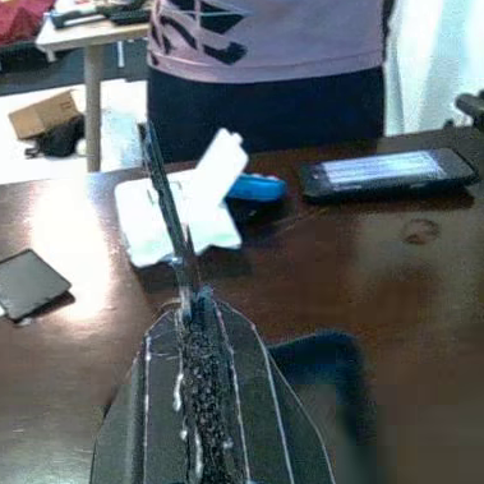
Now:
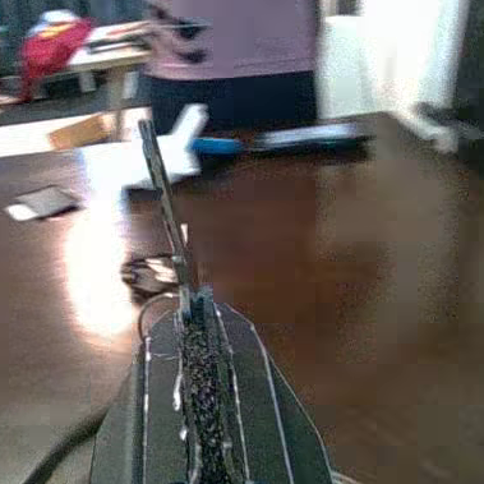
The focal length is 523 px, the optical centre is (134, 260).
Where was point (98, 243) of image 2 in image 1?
hidden
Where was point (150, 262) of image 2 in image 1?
hidden
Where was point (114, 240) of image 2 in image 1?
hidden
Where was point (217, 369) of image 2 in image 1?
on the gripper
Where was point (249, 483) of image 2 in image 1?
on the gripper
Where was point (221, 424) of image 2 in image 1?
on the gripper
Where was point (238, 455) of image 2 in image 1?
on the gripper
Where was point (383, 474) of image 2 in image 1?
out of view
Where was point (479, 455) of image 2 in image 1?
out of view
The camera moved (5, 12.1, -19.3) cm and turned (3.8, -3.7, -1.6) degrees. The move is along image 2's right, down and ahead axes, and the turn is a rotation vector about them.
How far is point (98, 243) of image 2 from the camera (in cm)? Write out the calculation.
Same point in image 1: hidden, so can't triangulate
Estimated depth ≈ 52.2 cm
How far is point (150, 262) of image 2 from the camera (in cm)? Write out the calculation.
Same point in image 1: hidden, so can't triangulate
Estimated depth ≈ 46.6 cm
